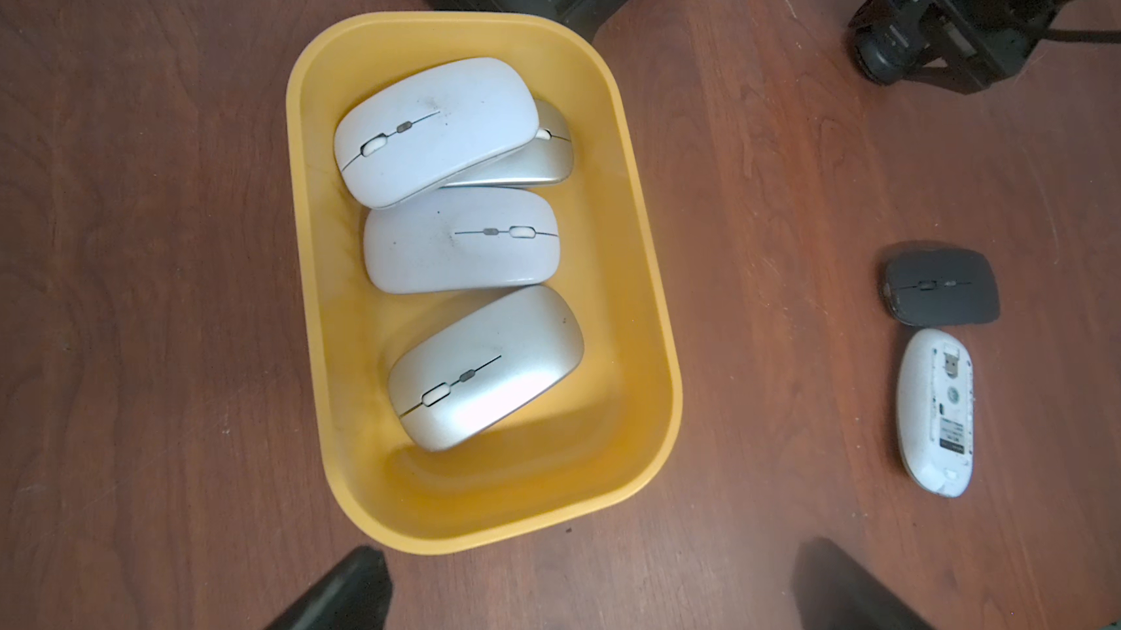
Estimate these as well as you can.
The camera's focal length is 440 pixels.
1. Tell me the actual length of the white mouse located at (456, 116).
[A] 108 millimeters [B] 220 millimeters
A
